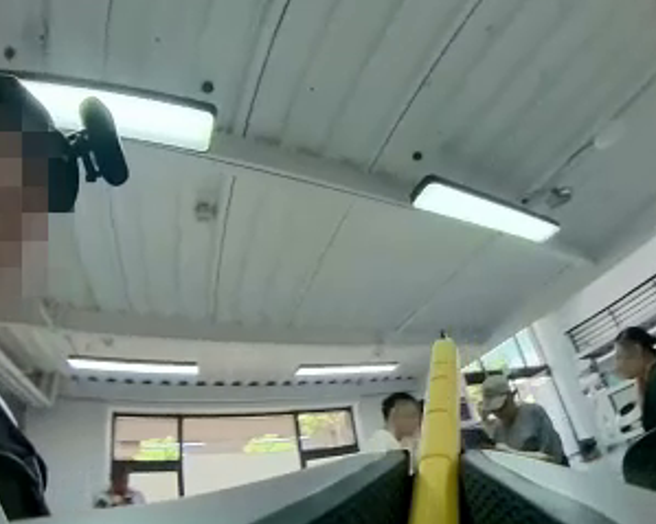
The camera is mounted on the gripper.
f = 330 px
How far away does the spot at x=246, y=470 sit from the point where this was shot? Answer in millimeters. It's about 4237mm away.
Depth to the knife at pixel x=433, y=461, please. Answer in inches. 3.8in or so.
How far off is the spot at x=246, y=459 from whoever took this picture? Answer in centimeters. That's 433.1cm.
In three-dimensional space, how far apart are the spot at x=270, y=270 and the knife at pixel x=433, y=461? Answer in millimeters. The distance is about 2574mm.
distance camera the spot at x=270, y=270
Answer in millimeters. 2627mm, roughly.
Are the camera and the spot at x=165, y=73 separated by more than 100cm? Yes
